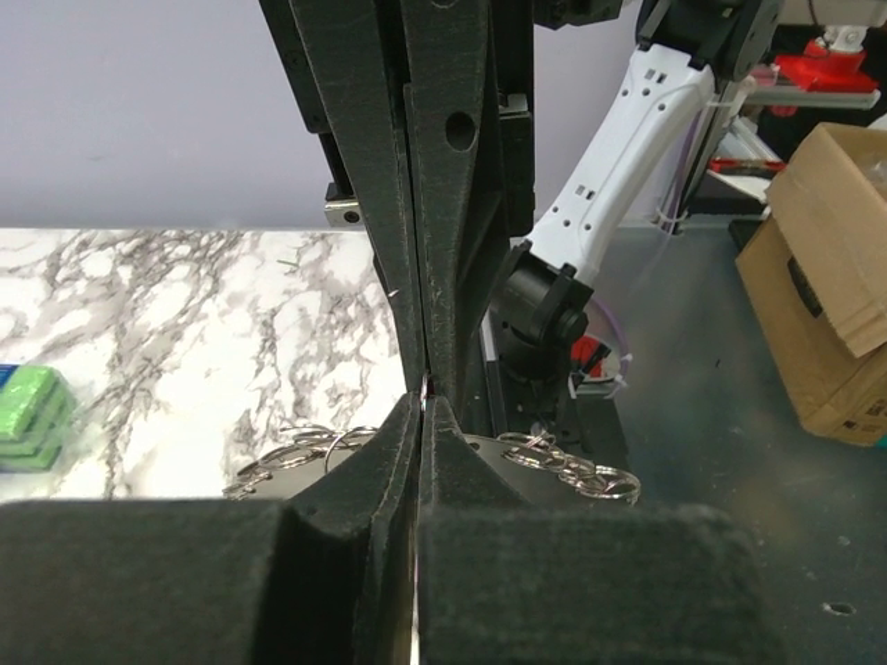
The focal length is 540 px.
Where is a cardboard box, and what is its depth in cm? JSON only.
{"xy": [814, 263], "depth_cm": 52.5}
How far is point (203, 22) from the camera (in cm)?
59.1
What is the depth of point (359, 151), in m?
0.145
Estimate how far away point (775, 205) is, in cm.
61.1
